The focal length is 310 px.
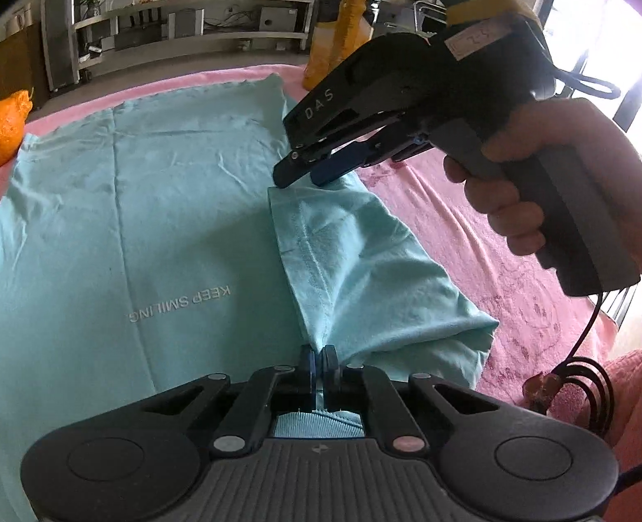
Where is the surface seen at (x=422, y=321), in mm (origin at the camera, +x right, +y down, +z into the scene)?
(60, 35, 172)

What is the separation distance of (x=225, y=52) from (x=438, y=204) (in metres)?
2.242

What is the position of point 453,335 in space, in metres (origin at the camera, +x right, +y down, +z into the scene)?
(0.081, 0.044, 0.171)

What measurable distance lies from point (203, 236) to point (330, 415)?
5.52 inches

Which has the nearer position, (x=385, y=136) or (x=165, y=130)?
(x=385, y=136)

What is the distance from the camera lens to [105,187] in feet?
0.710

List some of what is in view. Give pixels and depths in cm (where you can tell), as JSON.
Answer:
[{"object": "pink towel", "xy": [504, 255]}, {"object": "light teal T-shirt", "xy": [162, 222], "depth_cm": 20.1}]

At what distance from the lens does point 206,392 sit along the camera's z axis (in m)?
0.080

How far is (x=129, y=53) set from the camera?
4.565 ft

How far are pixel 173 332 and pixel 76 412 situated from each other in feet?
0.250

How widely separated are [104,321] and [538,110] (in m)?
0.238

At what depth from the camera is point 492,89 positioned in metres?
0.092

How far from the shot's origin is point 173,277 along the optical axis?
17.5cm

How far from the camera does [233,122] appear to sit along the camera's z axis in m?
0.307

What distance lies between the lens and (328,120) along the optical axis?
0.421ft

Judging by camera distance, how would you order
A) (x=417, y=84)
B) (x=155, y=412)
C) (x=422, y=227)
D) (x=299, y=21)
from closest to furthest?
(x=155, y=412) < (x=417, y=84) < (x=422, y=227) < (x=299, y=21)

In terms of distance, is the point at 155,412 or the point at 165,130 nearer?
the point at 155,412

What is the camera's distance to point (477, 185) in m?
0.129
